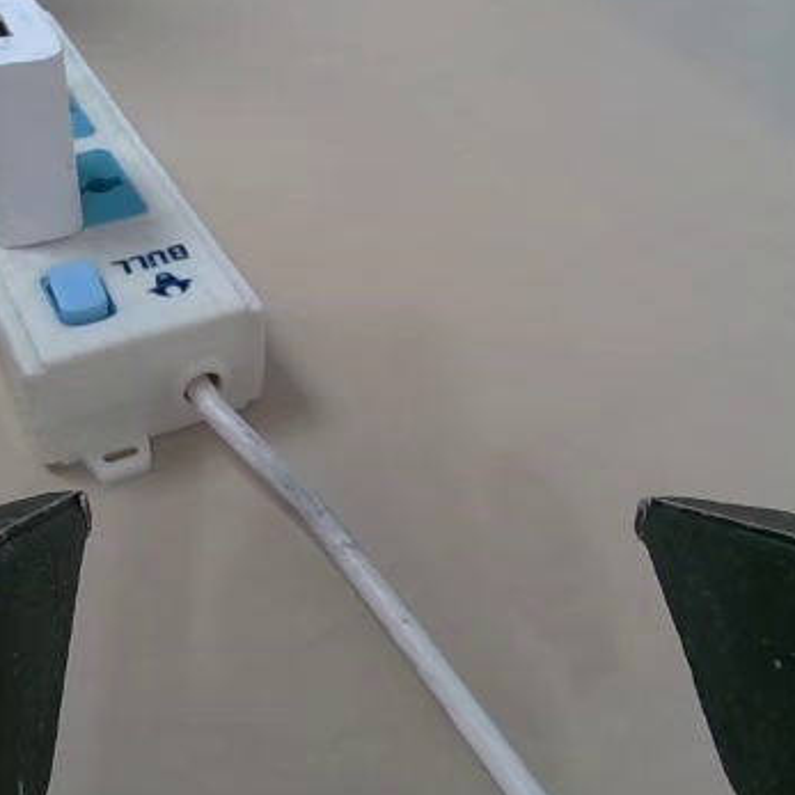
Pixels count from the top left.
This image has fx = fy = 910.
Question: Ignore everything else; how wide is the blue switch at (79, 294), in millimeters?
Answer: about 13 millimeters

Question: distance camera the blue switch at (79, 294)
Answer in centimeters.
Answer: about 18.8 centimeters

